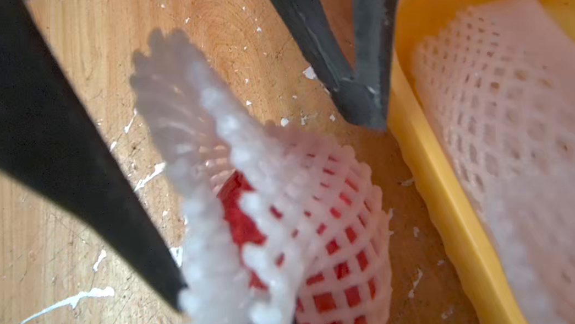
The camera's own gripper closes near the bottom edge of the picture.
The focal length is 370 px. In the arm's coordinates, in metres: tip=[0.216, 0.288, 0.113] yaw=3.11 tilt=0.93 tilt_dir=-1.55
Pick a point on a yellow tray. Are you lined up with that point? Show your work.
Yellow tray: pixel (466, 247)
Going straight down, the gripper lands at: (285, 314)
Gap right in the picture ≈ 0.067 m
Gap up in the picture ≈ 0.021 m
Picture right, in the arm's axes = (cos(yaw), sin(yaw)) = (cos(3.11), sin(3.11)) = (-1.000, 0.032)
Picture up, in the arm's axes = (-sin(yaw), cos(yaw)) = (-0.032, -1.000)
Move = gap right × picture right + gap up × picture up = 0.067 × (-1.000, 0.032) + 0.021 × (-0.032, -1.000) = (-0.068, -0.019) m
Goal = tip + move = (0.216, 0.288) + (-0.068, -0.019) = (0.148, 0.269) m
Length of the move = √((-0.068)² + (-0.019)²) = 0.071 m
Lined up (within 0.02 m)? 0.071 ≥ 0.02, so no
